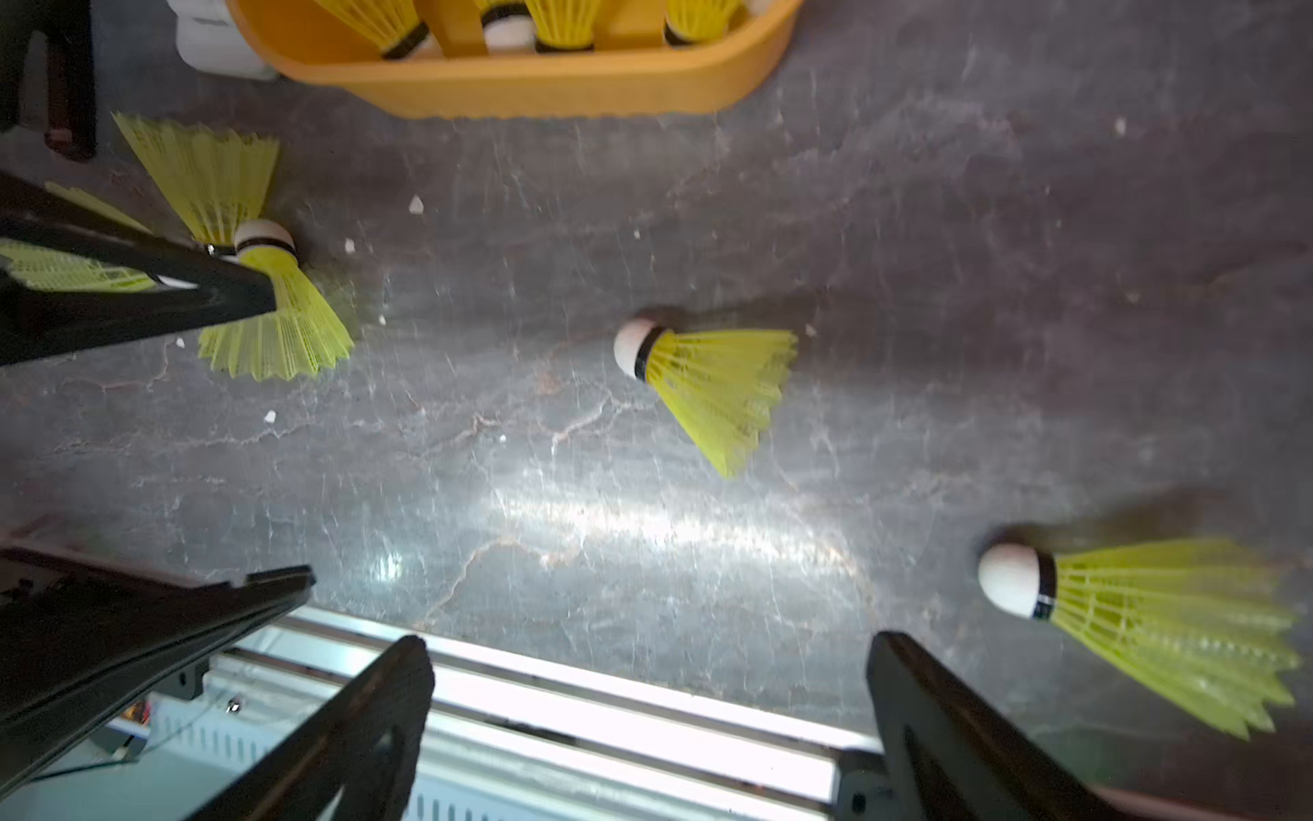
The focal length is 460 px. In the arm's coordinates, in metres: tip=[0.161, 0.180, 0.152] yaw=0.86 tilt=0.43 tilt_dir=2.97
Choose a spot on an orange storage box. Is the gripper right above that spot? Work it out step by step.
Orange storage box: at (631, 78)
Going straight down, the gripper lands at: (715, 479)
Offset right in the image ≈ -0.030 m
Offset up in the image ≈ 0.155 m
Image right, in the arm's axes = (cos(yaw), sin(yaw)) = (cos(0.86), sin(0.86)) = (0.652, 0.758)
Image up, in the arm's axes = (-sin(yaw), cos(yaw)) = (-0.758, 0.652)
Move = offset right × image right + offset up × image up = -0.030 × (0.652, 0.758) + 0.155 × (-0.758, 0.652) = (-0.137, 0.078) m
Target = tip + move = (0.161, 0.180) + (-0.137, 0.078) = (0.024, 0.258) m
Length of the move = √((-0.137)² + 0.078²) = 0.158 m
Lined up (within 0.02 m)? 0.158 ≥ 0.02, so no
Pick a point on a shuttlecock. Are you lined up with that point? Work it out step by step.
Shuttlecock: at (1169, 605)
Going straight down, the gripper lands at: (715, 479)
Offset right in the image ≈ 0.166 m
Offset up in the image ≈ -0.022 m
Image right, in the arm's axes = (cos(yaw), sin(yaw)) = (cos(0.86), sin(0.86)) = (0.652, 0.758)
Image up, in the arm's axes = (-sin(yaw), cos(yaw)) = (-0.758, 0.652)
Move = offset right × image right + offset up × image up = 0.166 × (0.652, 0.758) + (-0.022) × (-0.758, 0.652) = (0.125, 0.111) m
Target = tip + move = (0.161, 0.180) + (0.125, 0.111) = (0.286, 0.291) m
Length of the move = √(0.125² + 0.111²) = 0.167 m
Lined up (within 0.02 m)? 0.167 ≥ 0.02, so no
